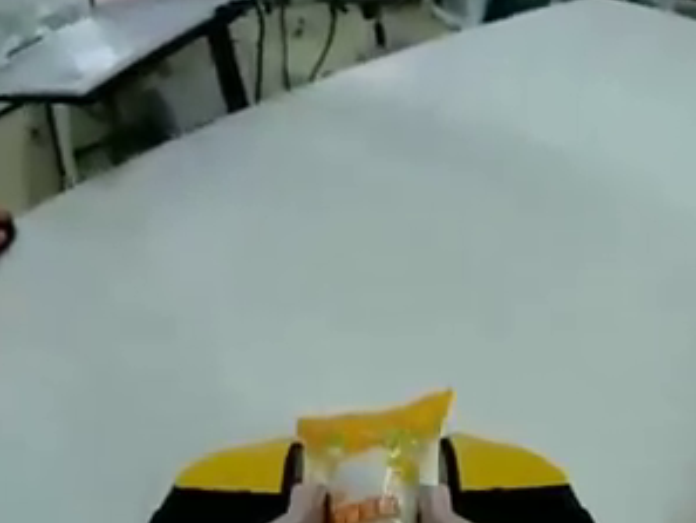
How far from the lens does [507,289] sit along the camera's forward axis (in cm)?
26.9

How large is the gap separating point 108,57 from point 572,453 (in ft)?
1.70

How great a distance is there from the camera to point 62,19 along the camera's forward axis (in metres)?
1.72

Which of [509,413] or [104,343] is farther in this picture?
[104,343]

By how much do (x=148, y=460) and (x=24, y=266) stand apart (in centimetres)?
24.4

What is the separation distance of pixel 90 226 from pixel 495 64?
18.20 inches

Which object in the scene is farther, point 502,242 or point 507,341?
point 502,242

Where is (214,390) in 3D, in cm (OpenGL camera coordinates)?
(-7.0, -6.8, -24.7)

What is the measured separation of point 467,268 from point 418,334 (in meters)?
0.06

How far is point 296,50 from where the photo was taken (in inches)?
120.27

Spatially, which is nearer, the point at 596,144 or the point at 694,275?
the point at 694,275

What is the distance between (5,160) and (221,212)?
3.24 meters

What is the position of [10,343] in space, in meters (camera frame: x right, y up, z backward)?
(-0.238, -0.064, -0.290)

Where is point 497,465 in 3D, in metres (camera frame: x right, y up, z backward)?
(0.031, -0.043, -0.095)

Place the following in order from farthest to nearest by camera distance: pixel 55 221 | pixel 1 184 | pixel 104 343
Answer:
pixel 1 184, pixel 55 221, pixel 104 343

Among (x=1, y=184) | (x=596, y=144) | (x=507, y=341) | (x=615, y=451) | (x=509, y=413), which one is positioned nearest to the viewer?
(x=615, y=451)

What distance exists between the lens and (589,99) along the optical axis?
428 millimetres

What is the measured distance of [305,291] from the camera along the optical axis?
0.29 metres

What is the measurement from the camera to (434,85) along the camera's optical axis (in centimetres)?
49.7

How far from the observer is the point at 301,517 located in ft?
0.27

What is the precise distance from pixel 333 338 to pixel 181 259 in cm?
13.6

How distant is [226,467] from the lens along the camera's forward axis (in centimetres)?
9.6

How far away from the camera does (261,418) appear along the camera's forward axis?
9.10 inches
